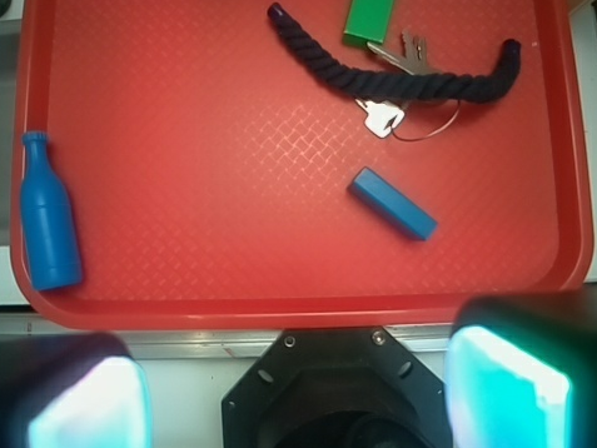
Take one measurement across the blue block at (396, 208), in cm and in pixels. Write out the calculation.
True size ≈ 6.5 cm
Edges: (356, 176), (429, 234)
Size in the image = √((429 − 356)² + (234 − 176)²) = 93 px
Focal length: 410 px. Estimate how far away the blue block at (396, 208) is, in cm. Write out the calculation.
Distance = focal length × true size / size in the image = 410 × 6.5 / 93 = 28.7 cm
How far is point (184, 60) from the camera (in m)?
0.312
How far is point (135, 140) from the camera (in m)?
0.305
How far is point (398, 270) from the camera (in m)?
0.300
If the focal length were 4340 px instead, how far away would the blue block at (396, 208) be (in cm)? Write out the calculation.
Distance = focal length × true size / size in the image = 4340 × 6.5 / 93 = 303.3 cm
